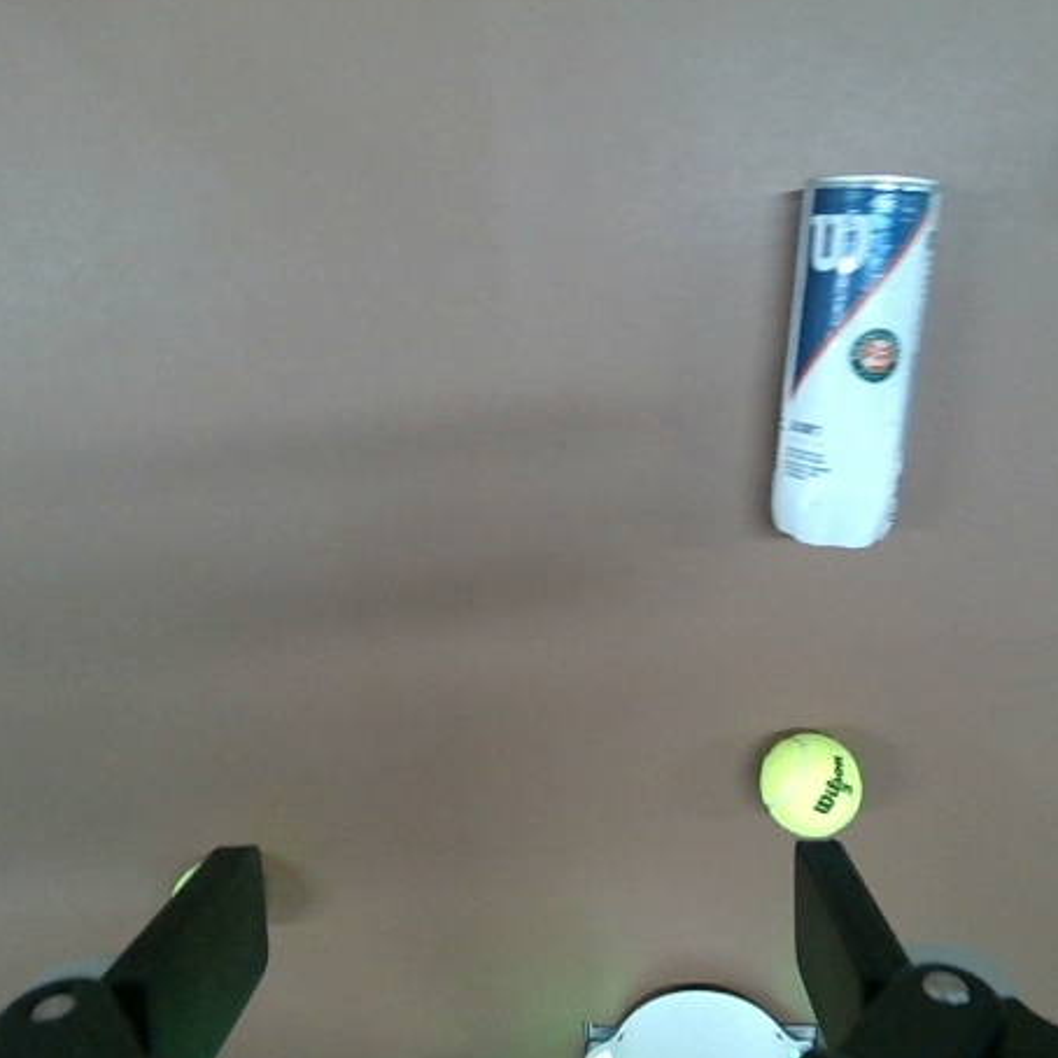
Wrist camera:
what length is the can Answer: 20.8 centimeters
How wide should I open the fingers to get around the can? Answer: 7.1 centimeters
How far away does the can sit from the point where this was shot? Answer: 48.7 centimeters
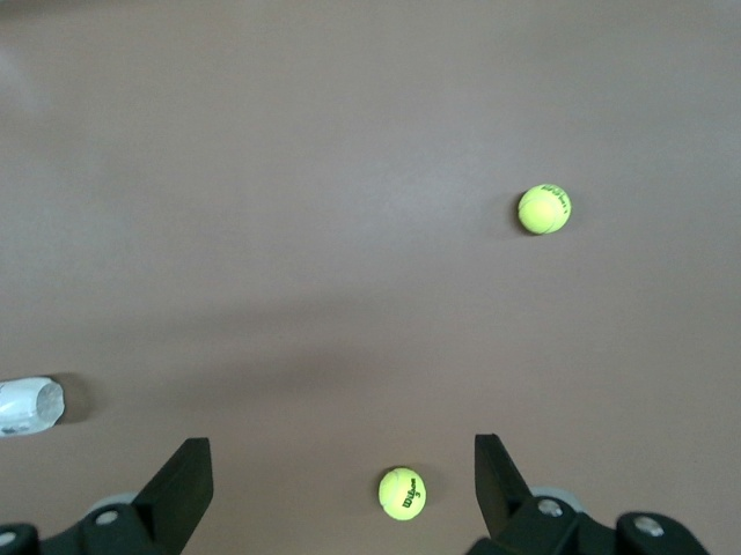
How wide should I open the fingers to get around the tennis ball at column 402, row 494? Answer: 6.6 centimeters
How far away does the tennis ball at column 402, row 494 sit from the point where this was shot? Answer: 62.8 centimeters
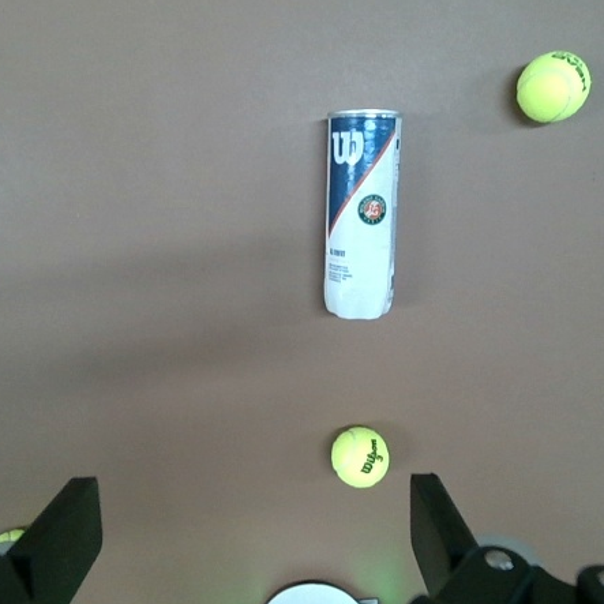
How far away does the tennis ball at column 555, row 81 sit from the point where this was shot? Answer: 50.8 centimeters
